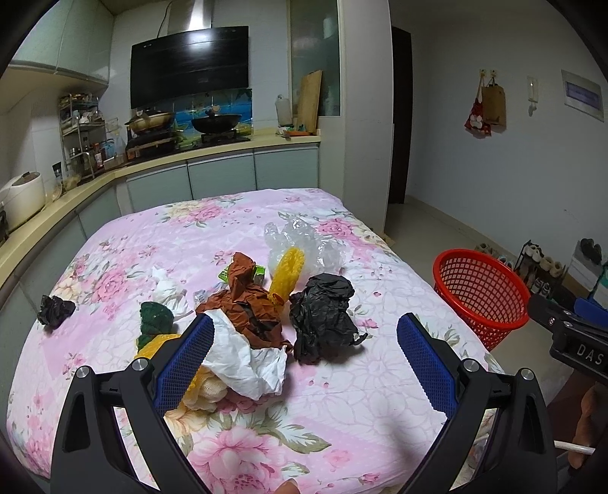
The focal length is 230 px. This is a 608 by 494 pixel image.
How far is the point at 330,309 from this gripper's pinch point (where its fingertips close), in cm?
5.9

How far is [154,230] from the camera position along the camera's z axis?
0.433 meters

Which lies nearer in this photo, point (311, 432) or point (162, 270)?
point (311, 432)

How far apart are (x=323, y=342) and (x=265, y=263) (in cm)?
18.1

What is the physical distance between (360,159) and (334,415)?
3.787ft

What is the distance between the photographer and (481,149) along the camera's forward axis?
1.424 metres

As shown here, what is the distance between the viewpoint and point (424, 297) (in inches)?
10.25

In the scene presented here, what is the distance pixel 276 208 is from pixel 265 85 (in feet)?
4.834

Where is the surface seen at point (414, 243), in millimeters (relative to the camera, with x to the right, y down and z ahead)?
(874, -74, 1714)

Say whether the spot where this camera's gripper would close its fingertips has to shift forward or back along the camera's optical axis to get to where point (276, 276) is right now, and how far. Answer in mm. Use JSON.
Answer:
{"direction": "forward", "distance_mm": 84}

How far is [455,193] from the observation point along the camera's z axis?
1861 millimetres

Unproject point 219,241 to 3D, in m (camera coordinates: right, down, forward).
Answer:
(-0.146, -0.019, 0.392)

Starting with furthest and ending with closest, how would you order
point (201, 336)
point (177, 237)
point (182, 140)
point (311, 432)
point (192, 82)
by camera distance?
point (182, 140) > point (192, 82) > point (177, 237) > point (311, 432) > point (201, 336)

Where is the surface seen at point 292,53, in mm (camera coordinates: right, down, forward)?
(-87, -1500, 1284)

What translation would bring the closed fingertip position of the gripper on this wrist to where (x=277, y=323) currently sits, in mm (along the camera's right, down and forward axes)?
(-20, 21, 49)

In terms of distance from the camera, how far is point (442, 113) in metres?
1.648

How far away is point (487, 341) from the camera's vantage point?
0.251m

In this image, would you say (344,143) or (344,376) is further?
(344,143)

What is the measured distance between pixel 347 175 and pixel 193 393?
1.148 meters

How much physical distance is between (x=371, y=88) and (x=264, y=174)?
2.422 ft

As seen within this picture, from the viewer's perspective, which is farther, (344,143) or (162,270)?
(344,143)

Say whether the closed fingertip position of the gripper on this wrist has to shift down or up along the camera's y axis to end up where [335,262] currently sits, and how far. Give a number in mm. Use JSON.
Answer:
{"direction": "up", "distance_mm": 23}

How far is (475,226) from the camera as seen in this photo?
1732mm

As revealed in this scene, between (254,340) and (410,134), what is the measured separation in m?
2.615

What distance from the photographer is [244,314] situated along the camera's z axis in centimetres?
17.3

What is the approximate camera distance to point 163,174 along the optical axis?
1.013m

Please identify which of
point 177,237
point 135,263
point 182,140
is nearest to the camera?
point 135,263
